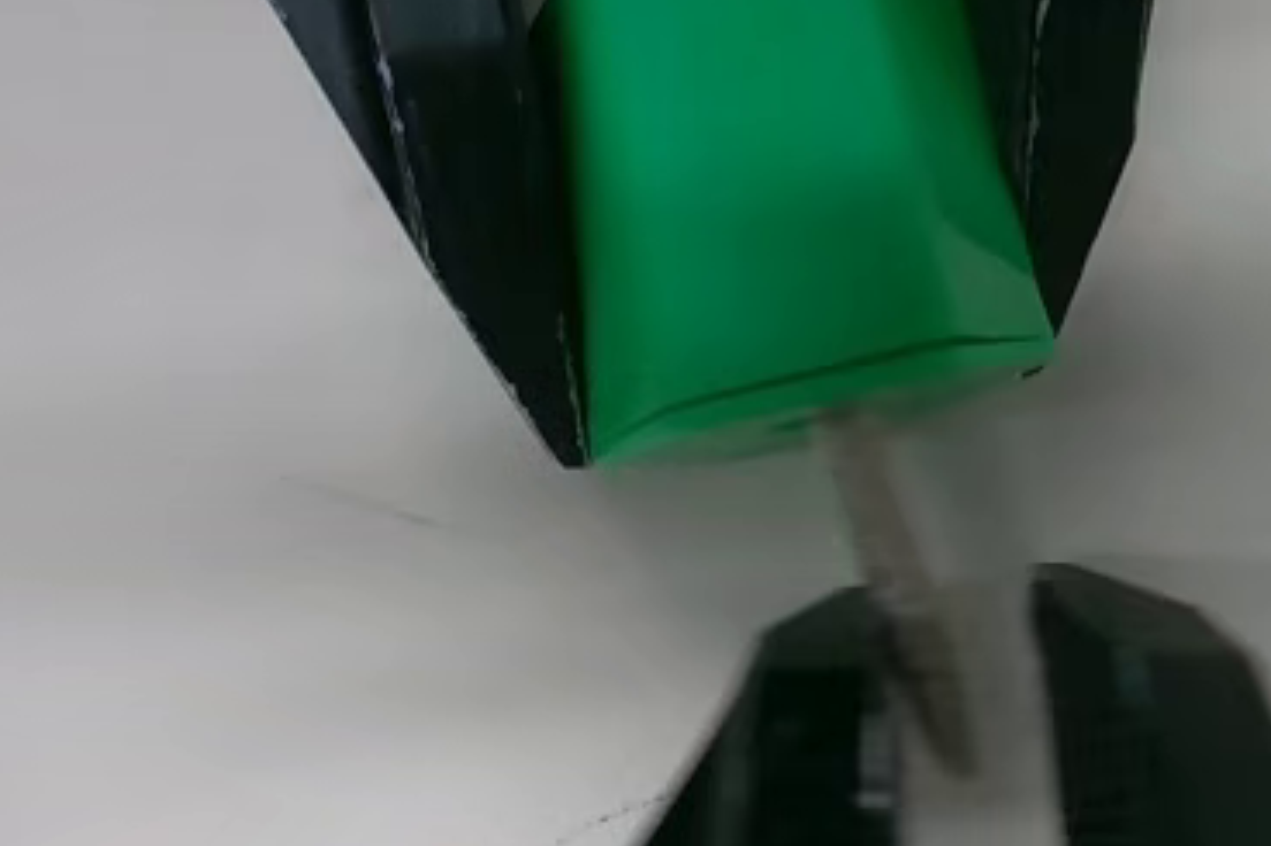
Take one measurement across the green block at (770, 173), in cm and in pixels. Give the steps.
Real size ≈ 2.7 cm
Endpoints: (578, 223), (986, 117)
Size in pixels = √((986 − 578)² + (223 − 117)²) = 422 px
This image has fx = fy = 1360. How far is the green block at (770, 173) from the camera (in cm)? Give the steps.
Distance from the camera = focal length × real size ÷ size in pixels = 1360 × 2.7 ÷ 422 = 8.7 cm
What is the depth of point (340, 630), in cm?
10.6
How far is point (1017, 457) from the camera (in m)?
0.102
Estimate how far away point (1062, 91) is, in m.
0.088
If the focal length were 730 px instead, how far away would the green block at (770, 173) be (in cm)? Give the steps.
Distance from the camera = focal length × real size ÷ size in pixels = 730 × 2.7 ÷ 422 = 4.7 cm
